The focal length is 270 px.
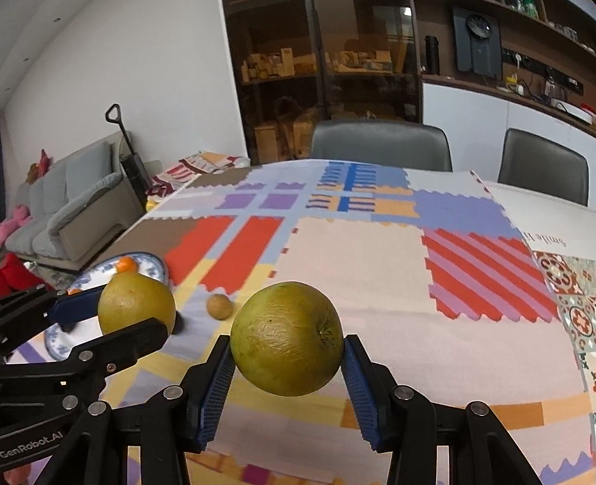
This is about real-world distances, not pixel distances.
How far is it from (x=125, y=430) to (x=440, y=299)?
295 millimetres

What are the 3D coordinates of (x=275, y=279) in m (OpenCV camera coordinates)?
(-0.027, 0.043, 0.316)

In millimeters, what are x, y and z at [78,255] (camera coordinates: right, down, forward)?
(-1537, 50, 1440)

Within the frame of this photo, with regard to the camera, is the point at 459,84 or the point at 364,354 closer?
the point at 364,354

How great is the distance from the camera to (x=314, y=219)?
1.395ft

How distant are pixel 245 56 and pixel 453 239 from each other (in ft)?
4.200

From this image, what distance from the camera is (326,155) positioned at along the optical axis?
673mm

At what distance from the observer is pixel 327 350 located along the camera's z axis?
9.3 centimetres

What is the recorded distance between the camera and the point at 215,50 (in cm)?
128.9

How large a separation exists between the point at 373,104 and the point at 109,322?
1.321 m

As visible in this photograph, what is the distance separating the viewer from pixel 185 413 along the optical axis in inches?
2.54

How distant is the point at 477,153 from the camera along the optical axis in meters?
0.913

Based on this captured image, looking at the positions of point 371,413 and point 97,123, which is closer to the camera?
point 371,413

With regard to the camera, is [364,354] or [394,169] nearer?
[364,354]

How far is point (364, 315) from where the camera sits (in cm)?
25.7

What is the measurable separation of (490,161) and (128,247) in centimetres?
128.7

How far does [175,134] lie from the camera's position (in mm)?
1676

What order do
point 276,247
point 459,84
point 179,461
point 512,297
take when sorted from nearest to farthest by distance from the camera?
point 179,461 < point 512,297 < point 276,247 < point 459,84

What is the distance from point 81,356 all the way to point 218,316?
7.38 inches

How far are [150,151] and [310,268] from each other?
79.25 inches

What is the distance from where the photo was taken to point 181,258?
1.235 feet

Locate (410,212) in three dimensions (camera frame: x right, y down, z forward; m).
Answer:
(0.188, -0.054, 0.424)

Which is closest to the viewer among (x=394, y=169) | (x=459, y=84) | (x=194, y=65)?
(x=394, y=169)
